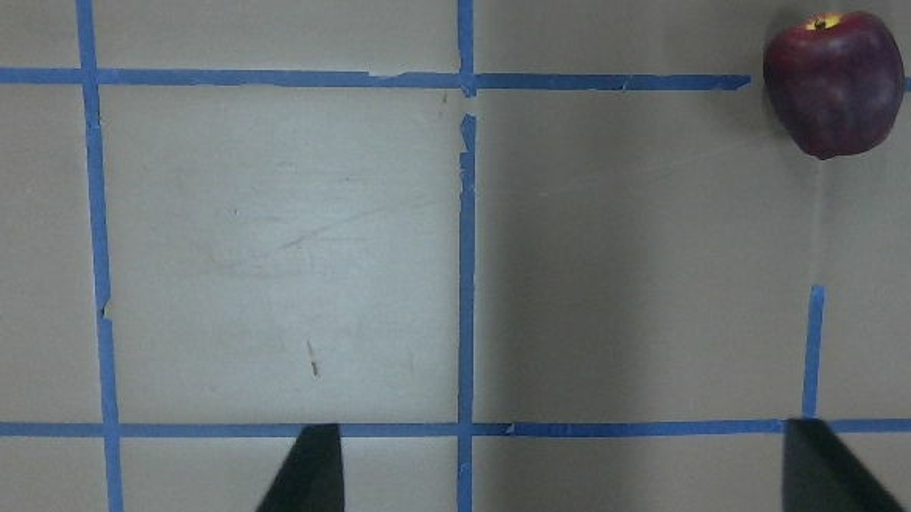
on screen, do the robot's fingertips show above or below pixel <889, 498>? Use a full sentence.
The robot's fingertips appear above pixel <889, 498> in the image.

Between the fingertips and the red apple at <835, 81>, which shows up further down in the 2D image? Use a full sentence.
In the 2D image, the fingertips appear further down.

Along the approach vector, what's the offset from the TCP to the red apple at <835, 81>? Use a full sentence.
The forward offset of the red apple at <835, 81> from the gripper's fingertips along the gripper's pointing direction is 0.260 m.

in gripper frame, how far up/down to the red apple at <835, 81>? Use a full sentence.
The up/down move of the end effector in its own frame that lines it up with the red apple at <835, 81> is 0.083 m up.

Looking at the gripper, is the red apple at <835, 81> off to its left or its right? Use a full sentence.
From the hand's current position, the red apple at <835, 81> is to the right.

